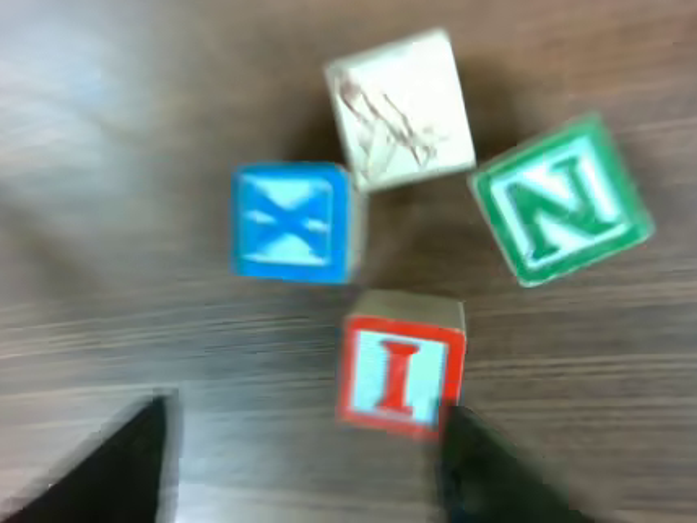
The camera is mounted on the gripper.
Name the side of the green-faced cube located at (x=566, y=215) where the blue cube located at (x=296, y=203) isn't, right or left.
right
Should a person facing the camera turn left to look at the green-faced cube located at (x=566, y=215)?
yes
